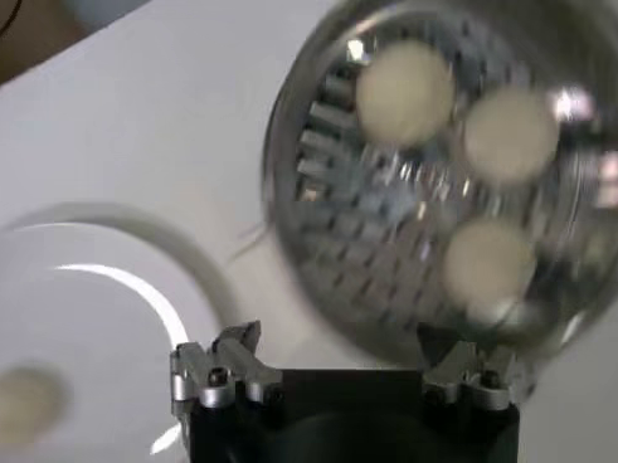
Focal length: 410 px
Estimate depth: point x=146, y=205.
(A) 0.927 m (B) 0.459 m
(B) 0.459 m
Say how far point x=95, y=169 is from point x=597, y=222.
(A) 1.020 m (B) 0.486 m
(B) 0.486 m
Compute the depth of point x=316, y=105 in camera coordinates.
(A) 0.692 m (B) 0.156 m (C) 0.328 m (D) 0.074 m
(C) 0.328 m
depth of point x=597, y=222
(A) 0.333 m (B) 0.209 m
(A) 0.333 m
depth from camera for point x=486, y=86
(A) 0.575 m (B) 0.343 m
(B) 0.343 m
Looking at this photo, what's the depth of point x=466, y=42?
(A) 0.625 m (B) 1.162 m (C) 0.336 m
(C) 0.336 m
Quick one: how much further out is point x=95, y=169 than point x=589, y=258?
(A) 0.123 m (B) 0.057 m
(A) 0.123 m
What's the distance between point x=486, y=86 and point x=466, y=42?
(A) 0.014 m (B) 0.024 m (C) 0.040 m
(C) 0.040 m
